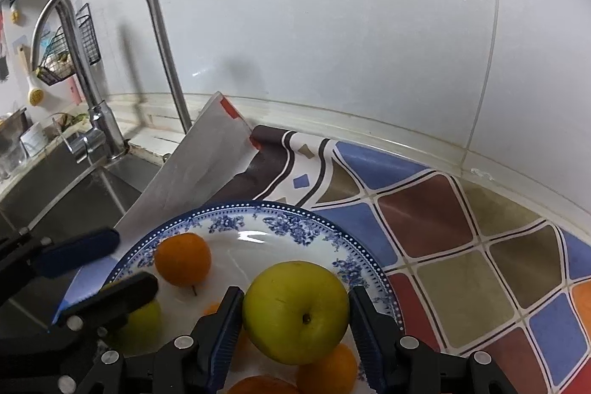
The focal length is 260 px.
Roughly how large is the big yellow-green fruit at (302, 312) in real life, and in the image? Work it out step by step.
Physical span ≈ 4.2 cm
Edges: (242, 312), (349, 312)
Span in the image = 349 - 242 = 107 px
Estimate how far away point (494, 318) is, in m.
0.138
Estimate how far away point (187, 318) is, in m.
0.158
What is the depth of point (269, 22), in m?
0.187
